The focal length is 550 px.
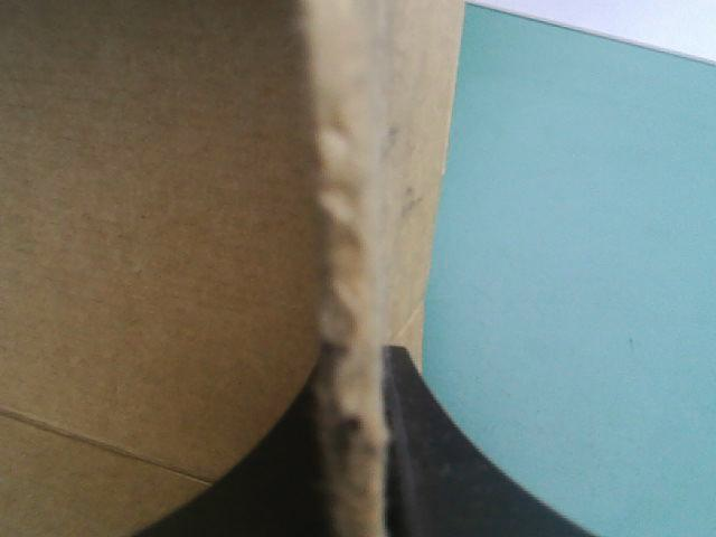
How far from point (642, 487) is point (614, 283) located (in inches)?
4.62

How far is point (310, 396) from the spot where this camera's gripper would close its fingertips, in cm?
3.1

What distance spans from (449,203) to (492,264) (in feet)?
0.173

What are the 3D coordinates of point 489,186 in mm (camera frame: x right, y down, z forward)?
(92, -39, 384)

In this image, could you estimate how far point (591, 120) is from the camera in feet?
1.292

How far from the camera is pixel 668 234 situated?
0.358 m

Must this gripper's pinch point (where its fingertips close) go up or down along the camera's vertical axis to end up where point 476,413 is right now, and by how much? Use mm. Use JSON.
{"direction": "down", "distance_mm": 70}

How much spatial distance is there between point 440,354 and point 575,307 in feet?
0.294

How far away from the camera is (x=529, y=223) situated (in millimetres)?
371

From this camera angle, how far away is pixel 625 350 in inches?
13.19

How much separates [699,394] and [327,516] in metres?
0.334

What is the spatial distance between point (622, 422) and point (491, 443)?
76mm

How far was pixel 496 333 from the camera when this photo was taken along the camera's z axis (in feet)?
1.137

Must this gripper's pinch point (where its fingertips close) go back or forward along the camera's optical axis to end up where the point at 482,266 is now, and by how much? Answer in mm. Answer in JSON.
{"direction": "forward", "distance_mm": 241}

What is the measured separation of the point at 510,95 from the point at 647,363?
0.204 m

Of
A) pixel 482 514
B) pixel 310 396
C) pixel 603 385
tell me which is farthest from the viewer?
pixel 603 385

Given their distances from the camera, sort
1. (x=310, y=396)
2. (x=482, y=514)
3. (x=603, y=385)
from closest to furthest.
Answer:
(x=482, y=514)
(x=310, y=396)
(x=603, y=385)

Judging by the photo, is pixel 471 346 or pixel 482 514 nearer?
pixel 482 514

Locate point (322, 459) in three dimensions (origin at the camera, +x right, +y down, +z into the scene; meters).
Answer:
(-0.005, 0.030, 0.077)

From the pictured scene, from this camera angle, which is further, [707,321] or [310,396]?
[707,321]

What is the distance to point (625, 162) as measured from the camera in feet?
1.243

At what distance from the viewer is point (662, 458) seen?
31.2 cm

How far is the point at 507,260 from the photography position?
363mm

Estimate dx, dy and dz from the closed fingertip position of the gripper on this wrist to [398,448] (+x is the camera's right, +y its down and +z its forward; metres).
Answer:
(0.005, -0.002, -0.042)

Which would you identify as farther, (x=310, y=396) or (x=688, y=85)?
(x=688, y=85)

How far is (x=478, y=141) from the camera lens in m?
0.398

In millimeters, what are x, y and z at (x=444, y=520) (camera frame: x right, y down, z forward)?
(10, 31, 62)
